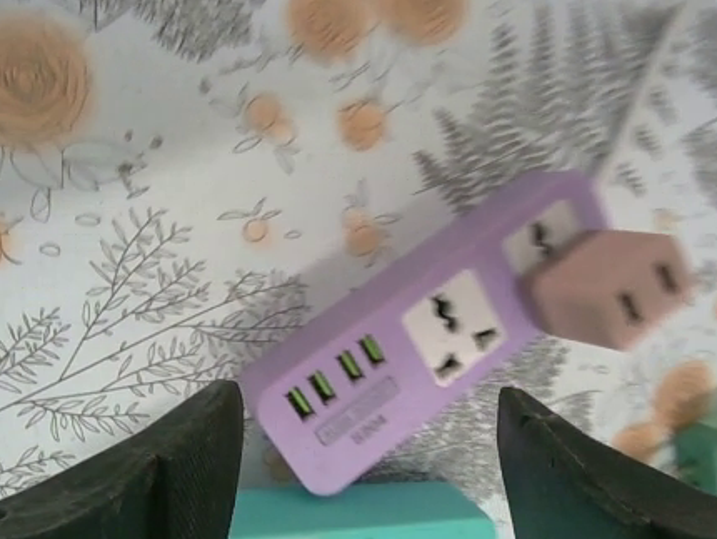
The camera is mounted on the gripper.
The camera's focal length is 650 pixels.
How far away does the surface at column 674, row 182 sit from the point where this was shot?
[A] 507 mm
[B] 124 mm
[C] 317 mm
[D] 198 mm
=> C
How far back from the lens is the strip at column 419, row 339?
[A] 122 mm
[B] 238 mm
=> B
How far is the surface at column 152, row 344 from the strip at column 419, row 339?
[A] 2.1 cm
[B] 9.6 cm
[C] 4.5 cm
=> B
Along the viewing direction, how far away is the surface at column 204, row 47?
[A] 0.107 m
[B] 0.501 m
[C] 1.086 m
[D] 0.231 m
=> D
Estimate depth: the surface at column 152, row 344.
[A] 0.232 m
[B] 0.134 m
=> A
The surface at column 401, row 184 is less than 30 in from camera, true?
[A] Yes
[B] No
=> A
